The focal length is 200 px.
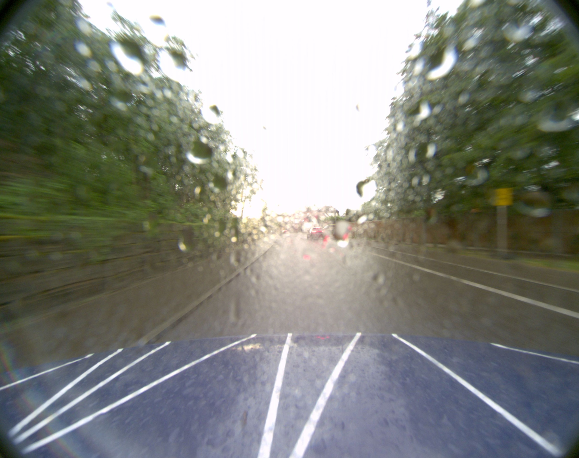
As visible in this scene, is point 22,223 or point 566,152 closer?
point 22,223

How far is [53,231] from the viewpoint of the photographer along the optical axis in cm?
421

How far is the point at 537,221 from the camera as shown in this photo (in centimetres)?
861

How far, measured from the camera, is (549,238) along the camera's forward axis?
8361 millimetres

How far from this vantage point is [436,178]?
1066cm

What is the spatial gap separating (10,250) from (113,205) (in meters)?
3.39

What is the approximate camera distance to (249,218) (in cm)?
2392

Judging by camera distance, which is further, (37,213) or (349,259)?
(349,259)

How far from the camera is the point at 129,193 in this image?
6.82 meters

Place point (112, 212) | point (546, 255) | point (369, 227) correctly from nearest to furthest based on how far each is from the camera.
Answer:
point (112, 212) < point (546, 255) < point (369, 227)

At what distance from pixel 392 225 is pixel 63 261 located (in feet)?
58.6

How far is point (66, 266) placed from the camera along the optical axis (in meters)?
4.20

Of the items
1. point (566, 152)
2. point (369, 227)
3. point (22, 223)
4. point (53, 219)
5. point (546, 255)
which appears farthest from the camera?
point (369, 227)

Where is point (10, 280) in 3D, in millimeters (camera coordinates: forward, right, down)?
(3403, -4687, 832)

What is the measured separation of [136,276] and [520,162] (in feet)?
43.9

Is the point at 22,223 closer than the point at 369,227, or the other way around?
the point at 22,223

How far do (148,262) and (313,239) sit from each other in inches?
797

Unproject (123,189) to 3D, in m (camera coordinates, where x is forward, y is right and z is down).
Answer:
(6.51, -5.35, -1.32)

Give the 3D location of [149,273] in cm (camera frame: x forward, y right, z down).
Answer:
(631, -436, 130)

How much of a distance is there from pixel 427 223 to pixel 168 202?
14.0m

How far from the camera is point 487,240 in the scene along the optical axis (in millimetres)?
10096

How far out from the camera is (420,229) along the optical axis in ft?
43.1

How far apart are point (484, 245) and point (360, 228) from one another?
13.5 metres
